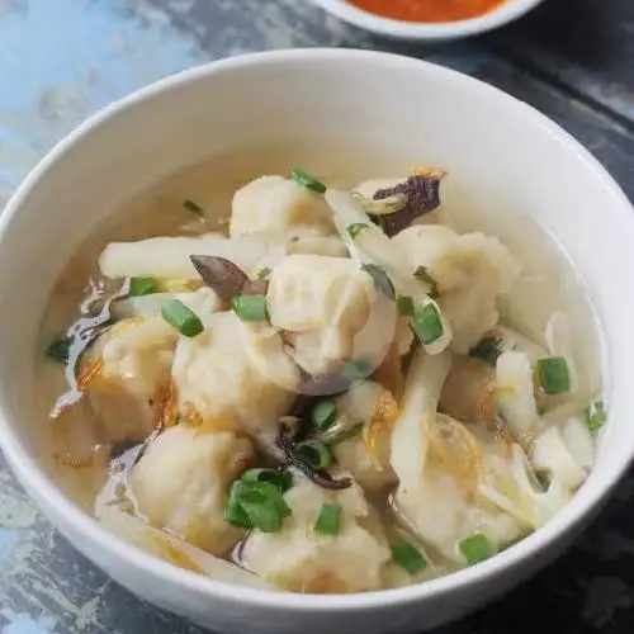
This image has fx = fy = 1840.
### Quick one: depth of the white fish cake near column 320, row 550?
It's about 44.8 cm away.

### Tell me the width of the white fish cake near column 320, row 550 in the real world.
Maybe 3.5 cm.

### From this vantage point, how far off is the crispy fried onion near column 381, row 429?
The crispy fried onion near column 381, row 429 sits about 46.4 cm away.

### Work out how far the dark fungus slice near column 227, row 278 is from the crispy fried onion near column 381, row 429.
Straight line: 5.8 cm.

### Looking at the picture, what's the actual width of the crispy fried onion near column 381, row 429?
Best guess: 0.7 cm.

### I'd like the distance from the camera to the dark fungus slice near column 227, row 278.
Maybe 48.2 cm.

